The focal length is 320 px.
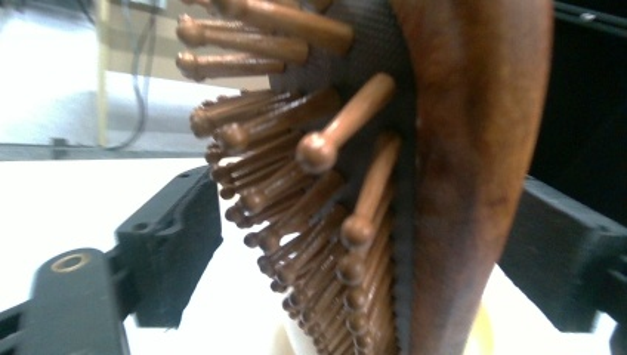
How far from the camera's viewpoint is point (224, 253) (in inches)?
9.79

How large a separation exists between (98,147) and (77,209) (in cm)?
132.2

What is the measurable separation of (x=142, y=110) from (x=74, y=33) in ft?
4.858

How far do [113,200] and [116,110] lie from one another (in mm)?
1340

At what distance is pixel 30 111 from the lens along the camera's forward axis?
1410mm

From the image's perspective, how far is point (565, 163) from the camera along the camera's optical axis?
38.21 inches

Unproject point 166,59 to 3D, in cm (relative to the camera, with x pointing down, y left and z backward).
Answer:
(-46.5, 58.1, -126.0)

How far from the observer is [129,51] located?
1.191m

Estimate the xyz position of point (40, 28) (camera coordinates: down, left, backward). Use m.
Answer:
(-1.004, 1.838, -2.149)

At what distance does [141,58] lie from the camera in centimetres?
121.4

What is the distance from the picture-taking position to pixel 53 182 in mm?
266

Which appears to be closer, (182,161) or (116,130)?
(182,161)

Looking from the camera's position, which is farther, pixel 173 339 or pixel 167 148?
pixel 167 148

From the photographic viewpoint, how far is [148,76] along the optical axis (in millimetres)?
1261

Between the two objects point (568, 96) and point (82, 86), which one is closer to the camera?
point (568, 96)

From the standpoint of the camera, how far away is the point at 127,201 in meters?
0.269

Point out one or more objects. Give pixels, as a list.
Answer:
- brush [457, 148]

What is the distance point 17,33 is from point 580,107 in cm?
290.3
